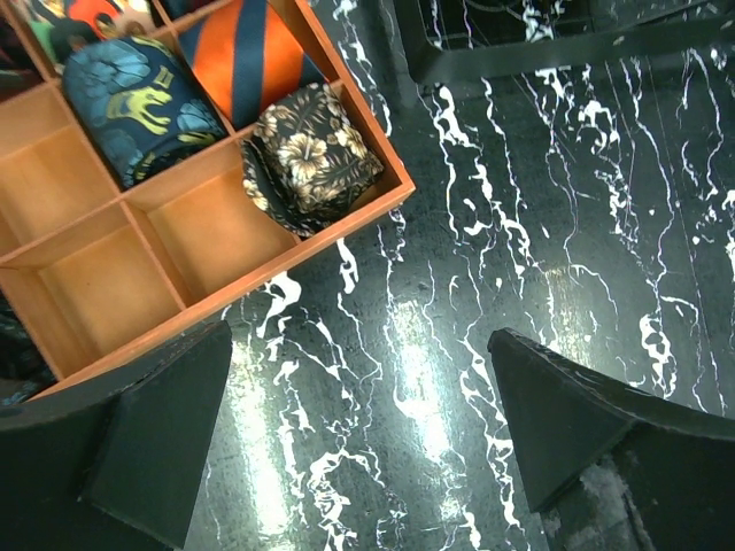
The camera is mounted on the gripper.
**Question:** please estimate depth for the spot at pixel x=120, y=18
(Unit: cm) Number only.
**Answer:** 27.3

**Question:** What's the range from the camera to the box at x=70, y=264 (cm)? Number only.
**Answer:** 31.6

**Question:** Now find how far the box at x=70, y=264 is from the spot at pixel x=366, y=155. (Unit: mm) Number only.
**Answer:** 224

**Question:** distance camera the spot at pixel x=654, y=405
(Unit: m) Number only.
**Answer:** 0.081

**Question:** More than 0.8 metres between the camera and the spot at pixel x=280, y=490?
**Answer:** No

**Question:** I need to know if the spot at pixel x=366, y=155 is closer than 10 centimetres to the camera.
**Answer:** No

